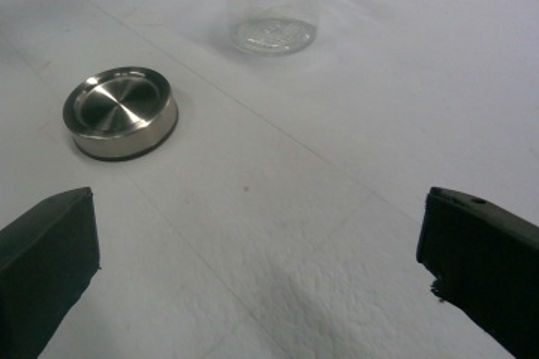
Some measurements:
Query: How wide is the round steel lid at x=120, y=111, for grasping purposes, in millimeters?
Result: The round steel lid at x=120, y=111: about 67 mm.
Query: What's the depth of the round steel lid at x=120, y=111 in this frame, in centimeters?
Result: The camera is 20.8 cm from the round steel lid at x=120, y=111.
